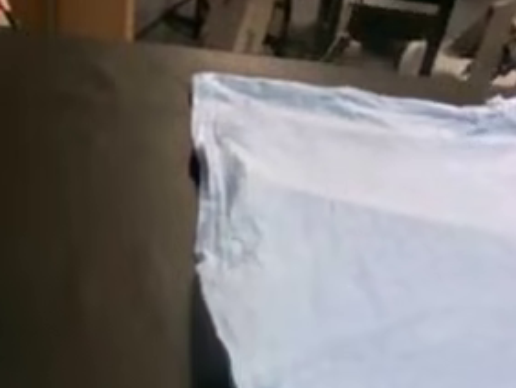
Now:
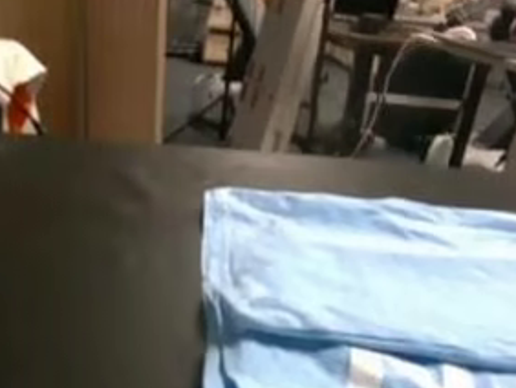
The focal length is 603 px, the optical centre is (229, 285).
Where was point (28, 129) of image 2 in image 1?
[0, 20]
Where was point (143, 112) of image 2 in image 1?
[113, 6]
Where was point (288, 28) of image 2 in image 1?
out of view
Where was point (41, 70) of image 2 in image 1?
out of view
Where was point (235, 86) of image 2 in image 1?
out of view
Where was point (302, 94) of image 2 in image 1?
out of view
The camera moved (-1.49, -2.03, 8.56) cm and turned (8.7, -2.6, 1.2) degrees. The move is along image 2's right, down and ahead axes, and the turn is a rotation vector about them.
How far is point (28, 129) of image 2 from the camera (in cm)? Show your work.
Same point in image 1: (0, 20)
Lens distortion: small
Corrected for the turn = (0, 20) rotated by (-8.7, 2.6, -1.2) degrees = (37, 130)
Shift in x = 37 - 28 = 9 px, too small to triangulate
Depth by eye ≈ 110.1 cm
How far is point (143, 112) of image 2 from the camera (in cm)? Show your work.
Same point in image 1: (113, 6)
Lens distortion: small
Corrected for the turn = (113, 6) rotated by (-8.7, 2.6, -1.2) degrees = (142, 114)
Shift in y = 114 - 112 = 2 px, too small to triangulate
Depth by eye ≈ 146.3 cm
